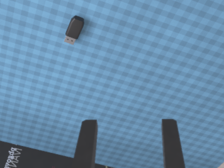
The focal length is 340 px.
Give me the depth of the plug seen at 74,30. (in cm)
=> About 39.2 centimetres
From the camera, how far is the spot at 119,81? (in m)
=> About 0.463 metres
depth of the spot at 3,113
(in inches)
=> About 21.1 inches
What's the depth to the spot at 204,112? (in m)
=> About 0.494 metres
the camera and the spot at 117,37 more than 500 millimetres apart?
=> Nope
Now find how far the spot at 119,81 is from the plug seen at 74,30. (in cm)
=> About 10.6 centimetres
